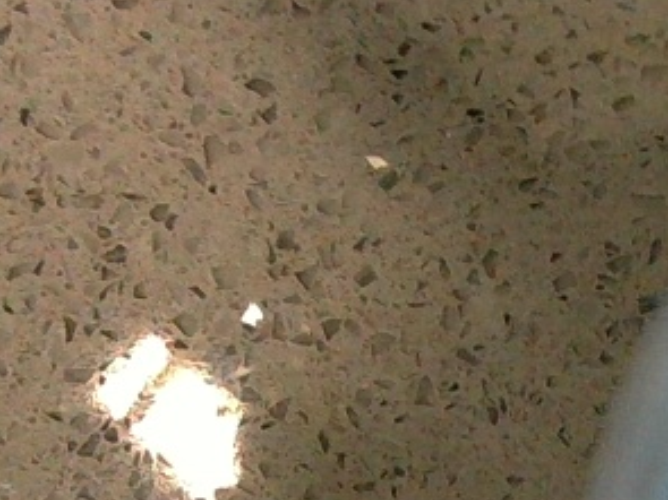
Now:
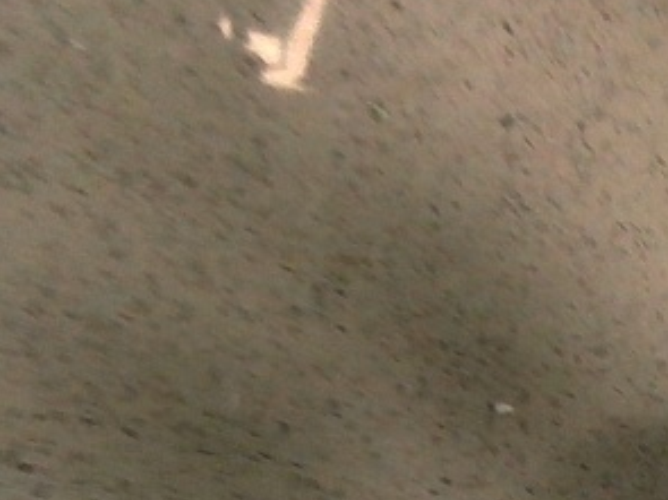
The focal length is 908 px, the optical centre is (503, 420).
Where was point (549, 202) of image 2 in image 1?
out of view
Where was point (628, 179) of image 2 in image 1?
out of view
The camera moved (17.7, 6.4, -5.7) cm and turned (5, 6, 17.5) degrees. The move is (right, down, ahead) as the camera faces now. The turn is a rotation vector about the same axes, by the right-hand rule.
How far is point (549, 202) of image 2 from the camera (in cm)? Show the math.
Match in image 1: out of view, so can't triangulate
Depth ≈ 23.8 cm
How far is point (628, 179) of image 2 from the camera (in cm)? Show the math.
Match in image 1: out of view, so can't triangulate
Depth ≈ 24.5 cm
